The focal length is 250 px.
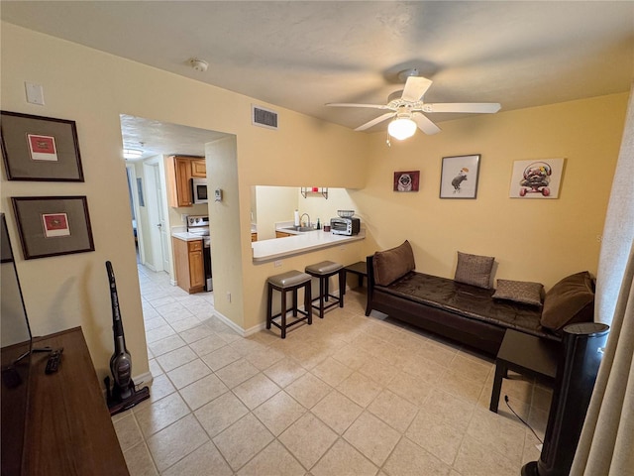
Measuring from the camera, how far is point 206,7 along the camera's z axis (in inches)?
51.1

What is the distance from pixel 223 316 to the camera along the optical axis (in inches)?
126

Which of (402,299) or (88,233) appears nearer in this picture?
(88,233)

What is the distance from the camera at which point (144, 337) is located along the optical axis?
2.15 meters

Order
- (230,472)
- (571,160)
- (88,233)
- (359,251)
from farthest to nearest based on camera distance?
(359,251)
(571,160)
(88,233)
(230,472)

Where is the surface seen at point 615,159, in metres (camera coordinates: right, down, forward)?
(2.82, -0.74, 2.37)

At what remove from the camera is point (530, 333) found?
2.21 metres

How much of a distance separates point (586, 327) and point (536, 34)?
1.66 meters

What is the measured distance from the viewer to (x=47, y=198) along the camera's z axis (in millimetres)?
1594

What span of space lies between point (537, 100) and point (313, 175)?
247cm

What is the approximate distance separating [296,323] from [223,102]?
2.53 metres

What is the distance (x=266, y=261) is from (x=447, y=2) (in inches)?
101

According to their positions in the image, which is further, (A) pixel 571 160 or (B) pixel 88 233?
(A) pixel 571 160

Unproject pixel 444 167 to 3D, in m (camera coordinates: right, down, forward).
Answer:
(1.69, -0.94, 3.34)

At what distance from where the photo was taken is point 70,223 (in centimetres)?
170

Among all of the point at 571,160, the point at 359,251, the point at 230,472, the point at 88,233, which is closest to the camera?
the point at 230,472

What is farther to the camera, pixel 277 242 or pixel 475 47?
pixel 277 242

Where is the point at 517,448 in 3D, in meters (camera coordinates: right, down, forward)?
(1.32, 1.39, 1.66)

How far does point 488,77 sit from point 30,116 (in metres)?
3.22

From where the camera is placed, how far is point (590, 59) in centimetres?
174

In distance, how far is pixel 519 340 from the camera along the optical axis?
2.11 m

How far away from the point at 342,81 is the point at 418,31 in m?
0.77

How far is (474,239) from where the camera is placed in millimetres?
3244
